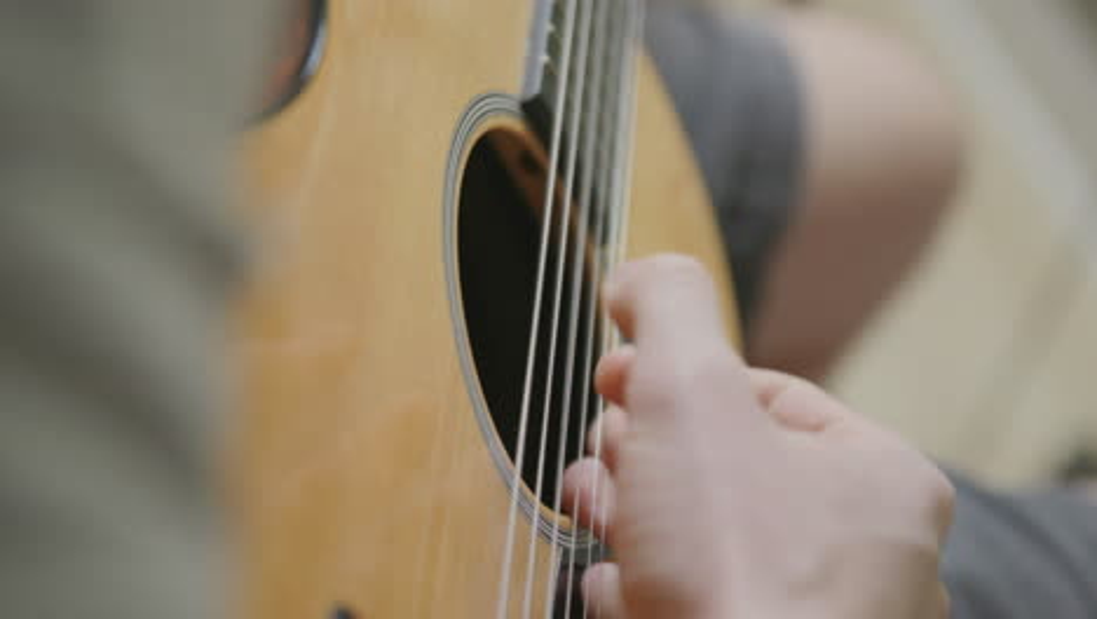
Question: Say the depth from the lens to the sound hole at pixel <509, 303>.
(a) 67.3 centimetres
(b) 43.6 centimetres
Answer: (b)

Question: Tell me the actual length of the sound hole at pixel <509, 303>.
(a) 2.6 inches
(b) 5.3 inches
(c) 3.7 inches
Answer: (c)

